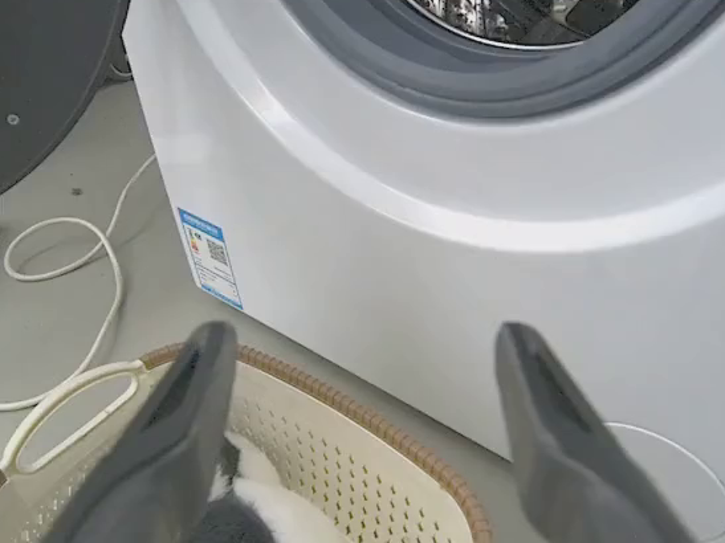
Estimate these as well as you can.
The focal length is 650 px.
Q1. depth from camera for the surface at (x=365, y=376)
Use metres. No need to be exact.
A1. around 0.61 m

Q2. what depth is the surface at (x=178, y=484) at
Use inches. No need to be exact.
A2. around 3 in

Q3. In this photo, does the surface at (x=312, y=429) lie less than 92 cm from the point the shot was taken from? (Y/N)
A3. Y

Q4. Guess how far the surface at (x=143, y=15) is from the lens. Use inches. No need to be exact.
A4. around 21 in

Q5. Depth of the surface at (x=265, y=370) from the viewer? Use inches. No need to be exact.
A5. around 19 in

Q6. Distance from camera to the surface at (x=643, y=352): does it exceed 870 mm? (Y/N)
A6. N

